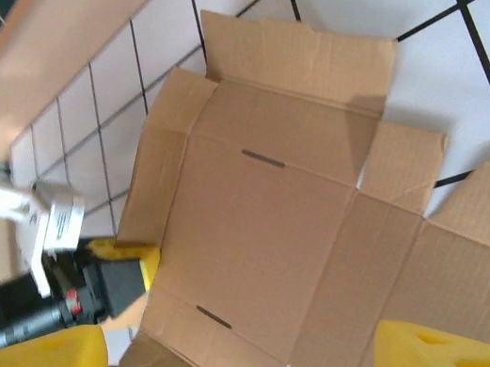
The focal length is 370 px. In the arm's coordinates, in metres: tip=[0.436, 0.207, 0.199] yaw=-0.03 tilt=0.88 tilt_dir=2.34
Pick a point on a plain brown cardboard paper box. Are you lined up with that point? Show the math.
Plain brown cardboard paper box: at (285, 261)
Spot straight below the gripper: (430, 281)
Error right in the image ≈ -0.104 m
Error up in the image ≈ 0.011 m
Image right, in the arm's axes = (cos(yaw), sin(yaw)) = (cos(-0.03), sin(-0.03)) = (1.000, -0.030)
Image up, in the arm's axes = (-sin(yaw), cos(yaw)) = (0.030, 1.000)
Move = error right × image right + error up × image up = -0.104 × (1.000, -0.030) + 0.011 × (0.030, 1.000) = (-0.104, 0.014) m
Target = tip + move = (0.436, 0.207) + (-0.104, 0.014) = (0.332, 0.221) m
Length of the move = √((-0.104)² + 0.014²) = 0.105 m
Lined up (within 0.02 m)? 0.105 ≥ 0.02, so no
